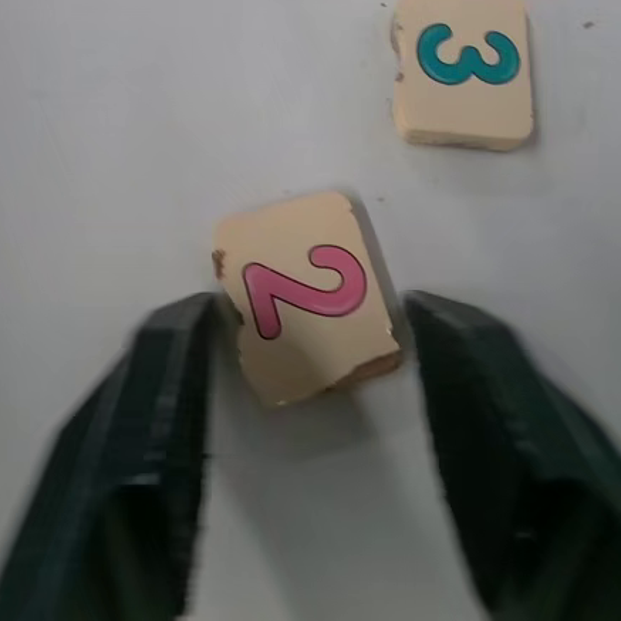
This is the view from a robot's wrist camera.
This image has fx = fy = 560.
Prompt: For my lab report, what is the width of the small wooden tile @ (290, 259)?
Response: Maybe 25 mm.

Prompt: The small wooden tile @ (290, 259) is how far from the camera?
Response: The depth is 102 mm.

